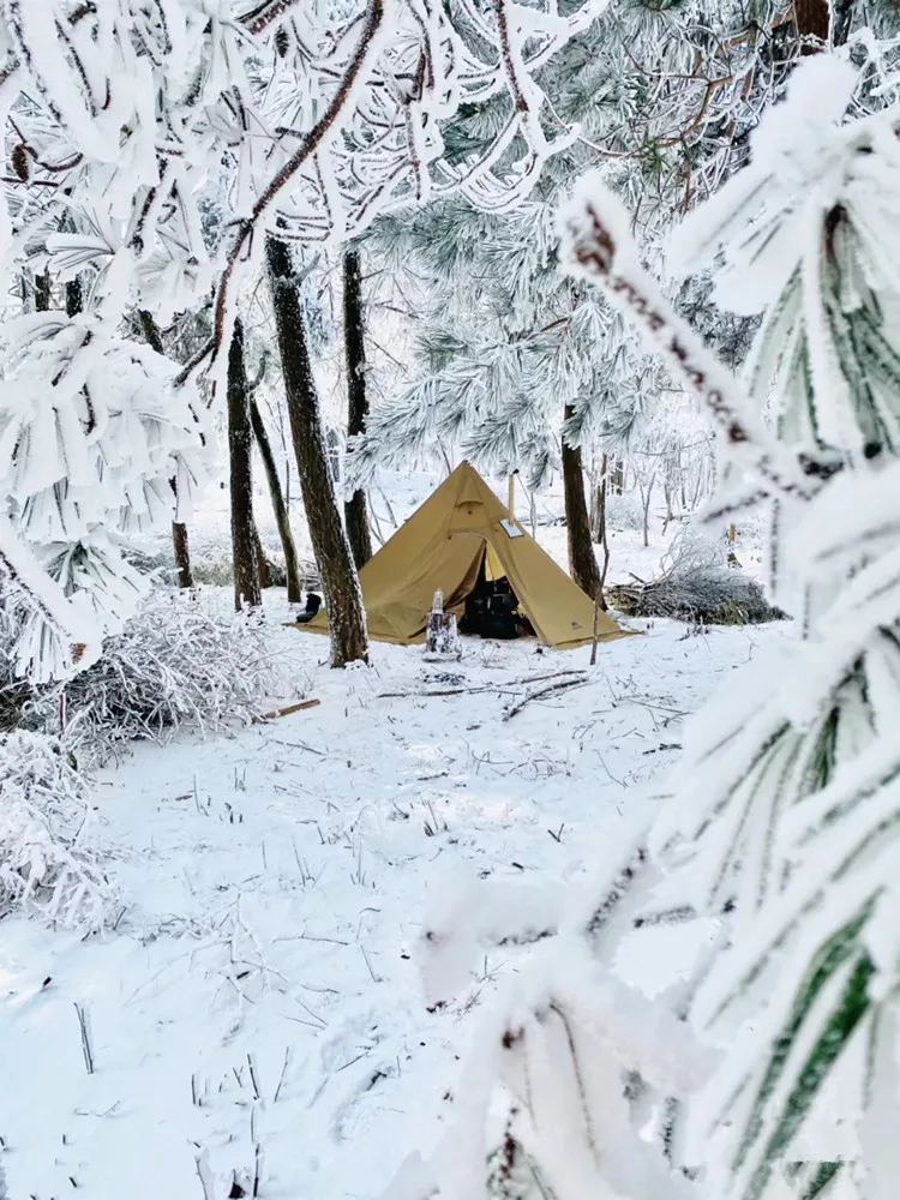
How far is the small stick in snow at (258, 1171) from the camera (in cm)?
159.8
